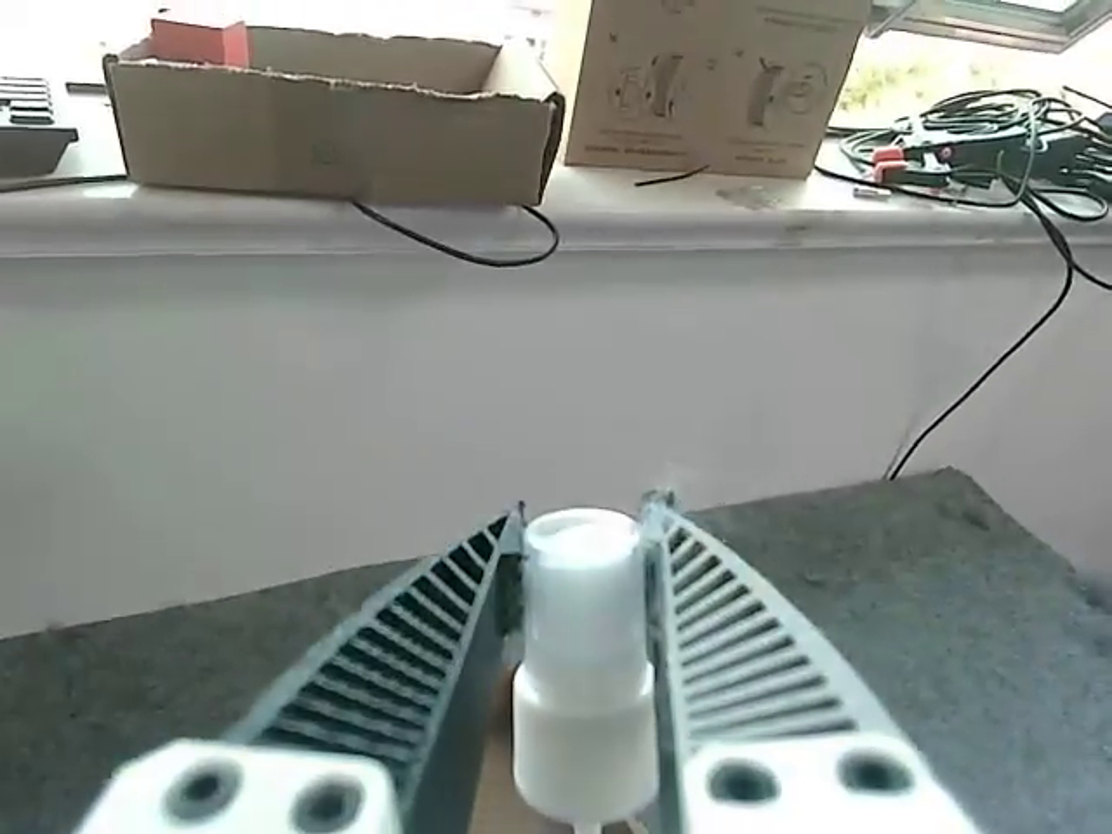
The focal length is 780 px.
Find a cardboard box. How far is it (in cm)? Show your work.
Position in the image: (395, 120)
Opposite edges: (114, 101), (560, 131)
Size in pixels = √((560 − 114)² + (131 − 101)²) = 447 px
Real size ≈ 18.3 cm
Depth = focal length × real size ÷ size in pixels = 780 × 18.3 ÷ 447 = 31.9 cm
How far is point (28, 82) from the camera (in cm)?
35.4
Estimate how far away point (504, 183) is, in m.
0.373
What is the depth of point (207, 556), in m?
0.480
